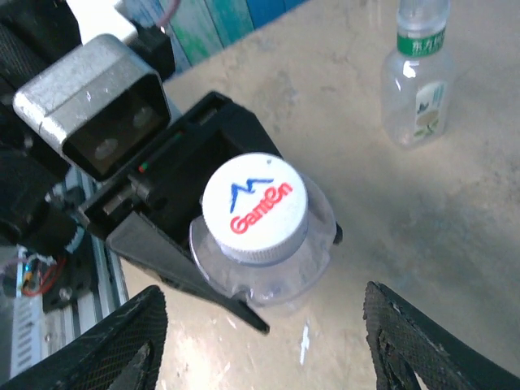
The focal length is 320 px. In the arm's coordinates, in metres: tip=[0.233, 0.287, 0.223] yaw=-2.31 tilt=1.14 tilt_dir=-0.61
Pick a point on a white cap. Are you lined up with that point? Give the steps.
White cap: at (255, 195)
Where the gripper would land if lowered vertically: (337, 381)
Gap right in the picture ~ 0.003 m
Gap up in the picture ~ 0.024 m
Picture right, in the arm's axes = (cos(yaw), sin(yaw)) = (cos(-2.31), sin(-2.31)) = (-0.674, -0.739)
Picture up, in the arm's axes = (-sin(yaw), cos(yaw)) = (0.739, -0.674)
Move = gap right * picture right + gap up * picture up = 0.003 * (-0.674, -0.739) + 0.024 * (0.739, -0.674) = (0.016, -0.018) m
Goal = tip + move = (0.233, 0.287) + (0.016, -0.018) = (0.249, 0.269) m
Distance to move = sqrt(0.016**2 + (-0.018)**2) = 0.024 m
Lined up (within 0.02 m)? 0.024 >= 0.02, so no
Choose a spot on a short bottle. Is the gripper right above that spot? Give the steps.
Short bottle: at (418, 73)
Where the gripper would land if lowered vertically: (337, 381)
Gap right in the picture ~ 0.117 m
Gap up in the picture ~ 0.237 m
Picture right, in the arm's axes = (cos(yaw), sin(yaw)) = (cos(-2.31), sin(-2.31)) = (-0.674, -0.739)
Picture up, in the arm's axes = (-sin(yaw), cos(yaw)) = (0.739, -0.674)
Move = gap right * picture right + gap up * picture up = 0.117 * (-0.674, -0.739) + 0.237 * (0.739, -0.674) = (0.096, -0.246) m
Goal = tip + move = (0.233, 0.287) + (0.096, -0.246) = (0.329, 0.041) m
Distance to move = sqrt(0.096**2 + (-0.246)**2) = 0.264 m
Lined up (within 0.02 m)? 0.264 >= 0.02, so no
